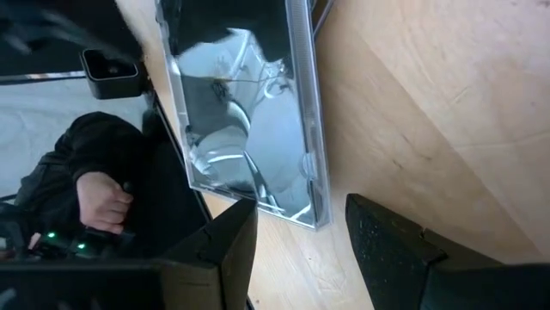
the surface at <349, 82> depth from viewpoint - 0.088 meters.
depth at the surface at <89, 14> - 0.183 meters.
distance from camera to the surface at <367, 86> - 0.083 meters.
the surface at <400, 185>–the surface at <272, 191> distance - 0.053 meters.
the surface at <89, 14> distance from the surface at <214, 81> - 0.119 meters.
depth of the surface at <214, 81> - 0.136 meters.
